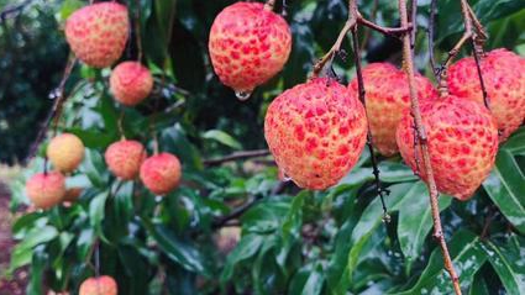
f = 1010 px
- Which is the more faraway one, the green leaf at (x=416, y=221) or the lychee fruit at (x=316, y=132)?
- the green leaf
- Tell me how far it is between the lychee fruit at (x=316, y=132) and the green leaf at (x=416, y=221). I need it in millimeters. Roughly is fine.
- 119 millimeters
- What is the distance between the camera and point (x=455, y=173) (millimeters)? Roughly is fine.
- 308 millimeters
- What's the z-distance of point (x=504, y=62) from the camera (millimeters)? Roughly is fine.
- 338 millimeters
- Point (x=497, y=68) is how far from the camera (millimeters)? Roughly is fine.
- 336 millimeters
- Determine whether point (x=379, y=130) is located at a distance greater than 100 millimeters from the camera. Reply YES or NO.
- YES
- Point (x=504, y=62) is how far from point (x=497, y=68) (millimeters)? Roughly is fine.
- 4 millimeters
